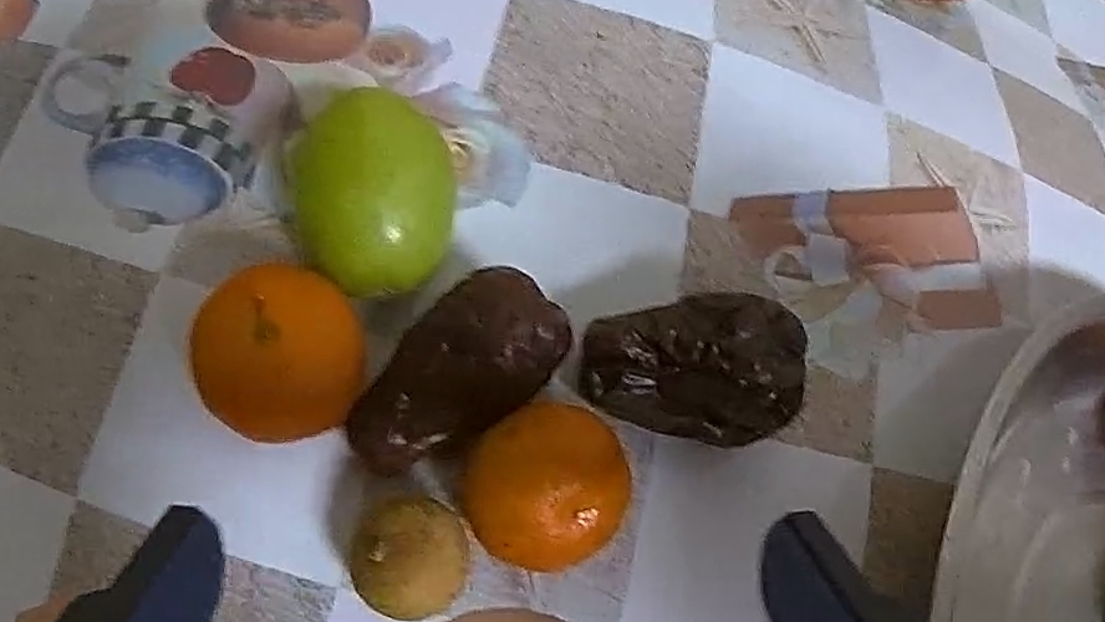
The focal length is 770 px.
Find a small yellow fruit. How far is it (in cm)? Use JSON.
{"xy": [411, 556], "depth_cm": 14.7}
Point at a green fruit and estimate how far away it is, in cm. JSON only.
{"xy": [367, 205], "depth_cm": 16.4}
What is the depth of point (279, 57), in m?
0.21
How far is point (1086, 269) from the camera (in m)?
0.22
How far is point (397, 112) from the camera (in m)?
0.17
